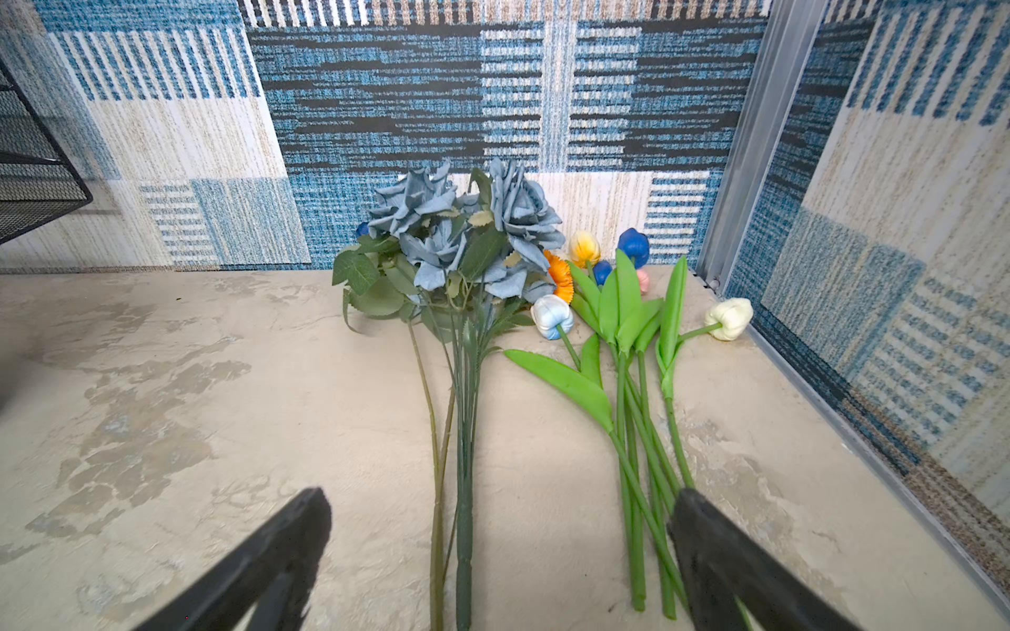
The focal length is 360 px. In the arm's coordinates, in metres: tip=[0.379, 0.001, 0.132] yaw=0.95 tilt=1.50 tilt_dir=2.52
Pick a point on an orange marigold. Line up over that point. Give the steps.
Orange marigold: at (559, 270)
Going straight down, the gripper lands: below the picture
Error right in the picture ≈ 0.063 m
Error up in the picture ≈ 0.283 m
Picture right, in the arm's axes = (cos(yaw), sin(yaw)) = (cos(0.95), sin(0.95)) = (0.582, 0.813)
Picture up, in the arm's axes = (-sin(yaw), cos(yaw)) = (-0.813, 0.582)
Move = error right × picture right + error up × picture up = 0.063 × (0.582, 0.813) + 0.283 × (-0.813, 0.582) = (-0.193, 0.216) m
New position = tip + move = (0.379, 0.001) + (-0.193, 0.216) = (0.186, 0.217) m
Distance to move = √((-0.193)² + 0.216²) = 0.290 m
Already lined up (within 0.02 m)? 0.290 ≥ 0.02, so no
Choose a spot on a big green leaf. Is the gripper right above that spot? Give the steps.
Big green leaf: at (485, 246)
Going straight down, the gripper lands: below the picture
Error right in the picture ≈ -0.010 m
Error up in the picture ≈ 0.227 m
Picture right, in the arm's axes = (cos(yaw), sin(yaw)) = (cos(0.95), sin(0.95)) = (0.582, 0.813)
Picture up, in the arm's axes = (-sin(yaw), cos(yaw)) = (-0.813, 0.582)
Move = error right × picture right + error up × picture up = -0.010 × (0.582, 0.813) + 0.227 × (-0.813, 0.582) = (-0.190, 0.124) m
New position = tip + move = (0.379, 0.001) + (-0.190, 0.124) = (0.189, 0.125) m
Distance to move = √((-0.190)² + 0.124²) = 0.227 m
Lined up (within 0.02 m)? 0.227 ≥ 0.02, so no
